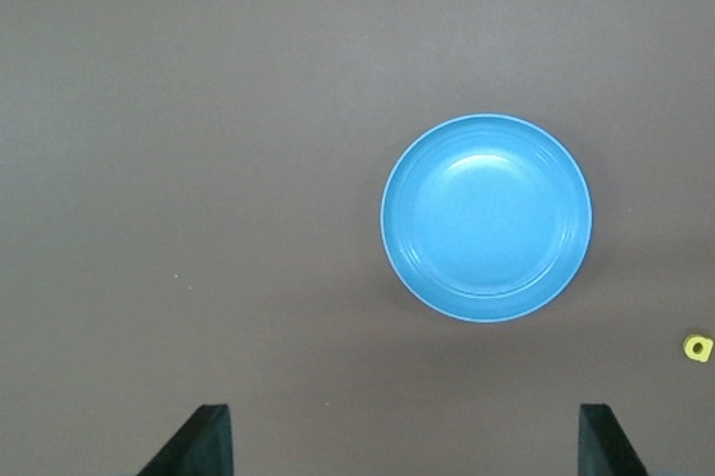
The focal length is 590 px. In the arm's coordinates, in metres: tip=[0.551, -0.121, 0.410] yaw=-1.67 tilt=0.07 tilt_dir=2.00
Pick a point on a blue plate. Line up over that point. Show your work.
Blue plate: pixel (486, 199)
Spot straight below the gripper: (459, 207)
Offset right in the image ≈ 0.025 m
Offset up in the image ≈ 0.008 m
Image right, in the arm's axes = (cos(yaw), sin(yaw)) = (cos(-1.67), sin(-1.67)) = (-0.099, -0.995)
Image up, in the arm's axes = (-sin(yaw), cos(yaw)) = (0.995, -0.099)
Move = offset right * image right + offset up * image up = 0.025 * (-0.099, -0.995) + 0.008 * (0.995, -0.099) = (0.005, -0.026) m
New position = tip + move = (0.551, -0.121) + (0.005, -0.026) = (0.556, -0.147) m
Distance to move = sqrt(0.005^2 + (-0.026)^2) = 0.026 m
Lined up to begin with (within 0.02 m)? 0.026 >= 0.02, so no
